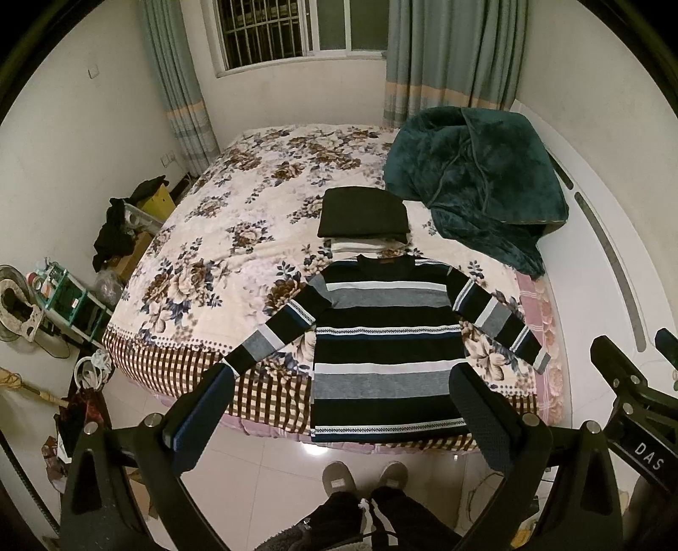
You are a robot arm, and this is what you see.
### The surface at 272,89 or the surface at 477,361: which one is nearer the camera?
The surface at 477,361.

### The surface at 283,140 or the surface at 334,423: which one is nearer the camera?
The surface at 334,423.

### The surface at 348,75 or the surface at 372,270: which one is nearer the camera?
The surface at 372,270.

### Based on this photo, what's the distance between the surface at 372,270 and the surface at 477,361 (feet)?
Approx. 1.5 ft.

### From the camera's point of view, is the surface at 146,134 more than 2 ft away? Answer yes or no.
Yes.

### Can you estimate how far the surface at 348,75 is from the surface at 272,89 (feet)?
Approx. 2.0 ft.

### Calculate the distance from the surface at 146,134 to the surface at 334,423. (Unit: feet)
Approx. 8.3 ft.

